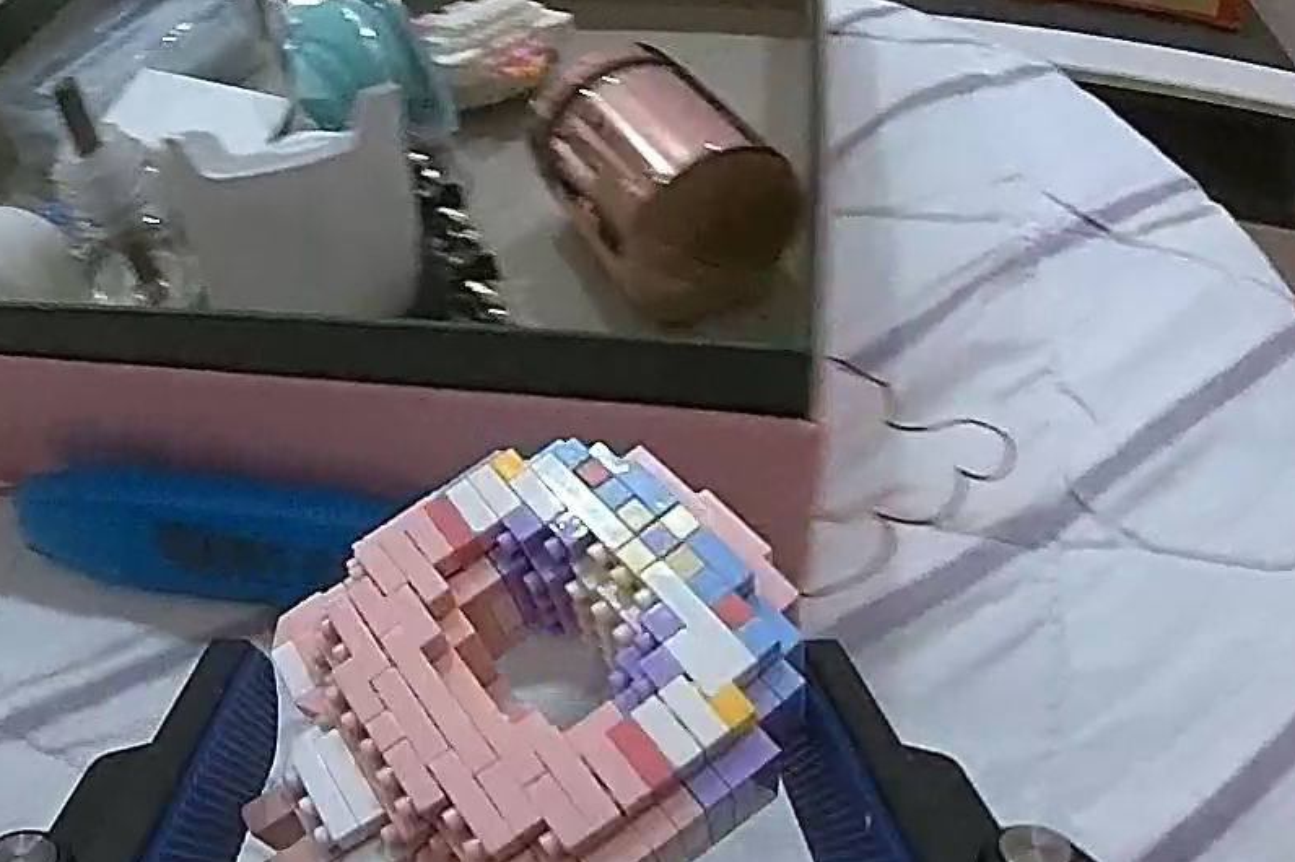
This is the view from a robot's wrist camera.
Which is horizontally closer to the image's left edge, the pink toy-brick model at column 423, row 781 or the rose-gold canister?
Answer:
the pink toy-brick model
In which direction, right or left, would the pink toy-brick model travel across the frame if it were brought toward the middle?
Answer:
right
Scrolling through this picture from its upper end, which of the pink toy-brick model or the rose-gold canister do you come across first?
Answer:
the rose-gold canister
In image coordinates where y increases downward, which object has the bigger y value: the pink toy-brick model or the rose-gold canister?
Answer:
the pink toy-brick model
